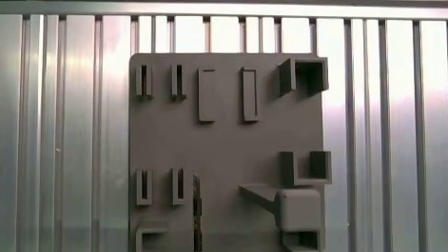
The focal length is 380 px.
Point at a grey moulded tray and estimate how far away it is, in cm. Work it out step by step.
Position in the image: (231, 119)
Edge pixels: (129, 155), (330, 155)
Span in pixels = 330 - 129 = 201 px
Physical span: about 20.4 cm
Distance from the camera = focal length * physical span / span in pixels = 380 * 20.4 / 201 = 38.6 cm
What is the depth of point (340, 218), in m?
0.41
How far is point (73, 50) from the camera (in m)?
0.41
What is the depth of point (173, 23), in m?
0.42
